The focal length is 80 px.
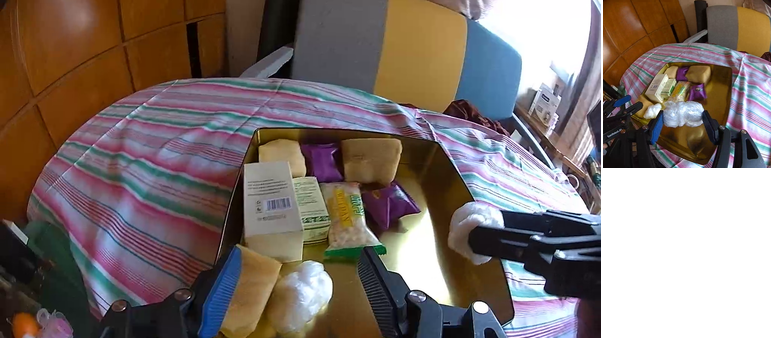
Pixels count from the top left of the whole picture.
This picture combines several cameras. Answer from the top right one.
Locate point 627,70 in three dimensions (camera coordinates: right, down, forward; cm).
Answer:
(-57.0, -14.6, 60.2)

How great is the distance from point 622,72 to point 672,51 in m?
0.59

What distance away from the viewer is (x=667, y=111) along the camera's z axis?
0.10m

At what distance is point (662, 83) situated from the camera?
263mm

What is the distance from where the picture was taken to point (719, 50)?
39.2 centimetres

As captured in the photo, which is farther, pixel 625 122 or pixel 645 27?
pixel 645 27

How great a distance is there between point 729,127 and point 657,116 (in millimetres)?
184

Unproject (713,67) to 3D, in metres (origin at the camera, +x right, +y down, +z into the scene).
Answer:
(0.093, -0.057, 0.262)

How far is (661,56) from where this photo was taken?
525 millimetres

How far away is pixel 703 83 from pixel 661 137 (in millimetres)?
213

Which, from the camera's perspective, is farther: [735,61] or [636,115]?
[735,61]

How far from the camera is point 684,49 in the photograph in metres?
0.49

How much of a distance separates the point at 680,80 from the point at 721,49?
11.79 inches

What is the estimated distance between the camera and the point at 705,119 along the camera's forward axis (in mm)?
94

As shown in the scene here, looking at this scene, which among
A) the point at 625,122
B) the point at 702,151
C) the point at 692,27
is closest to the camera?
the point at 625,122

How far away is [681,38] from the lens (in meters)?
1.11

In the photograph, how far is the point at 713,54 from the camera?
1.253ft
